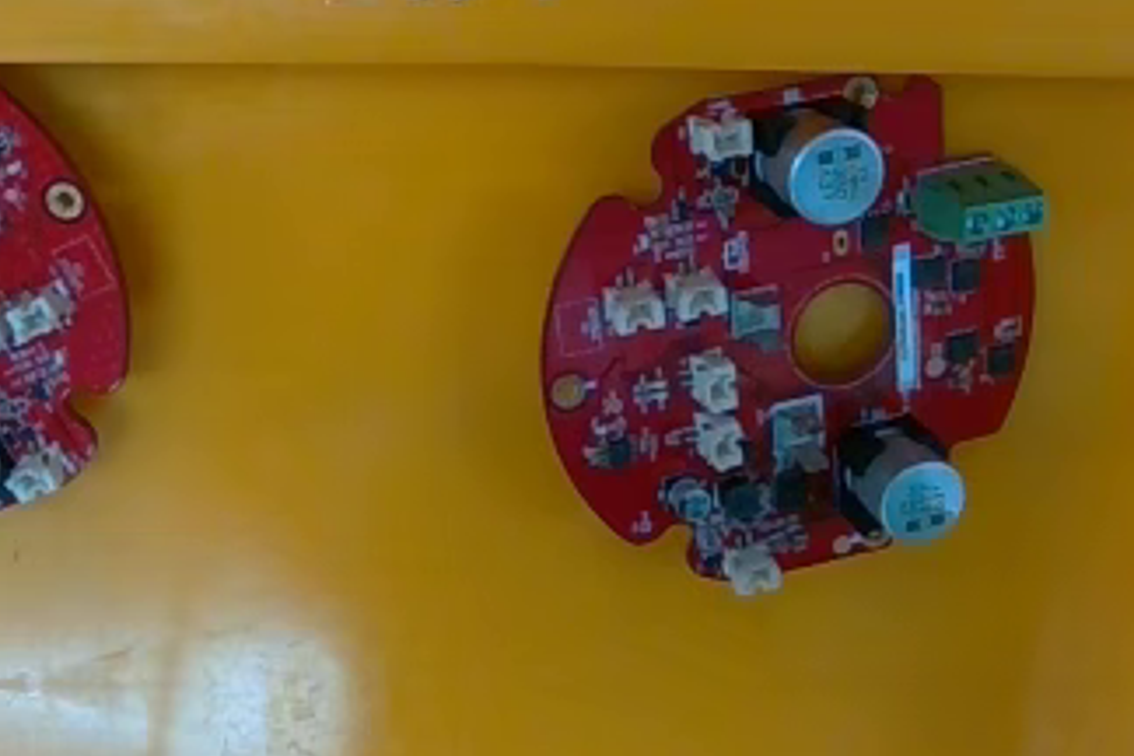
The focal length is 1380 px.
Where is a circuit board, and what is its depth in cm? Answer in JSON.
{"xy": [673, 362], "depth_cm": 23.4}
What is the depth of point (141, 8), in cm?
16.3
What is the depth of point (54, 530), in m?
0.26
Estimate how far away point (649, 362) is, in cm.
23.4
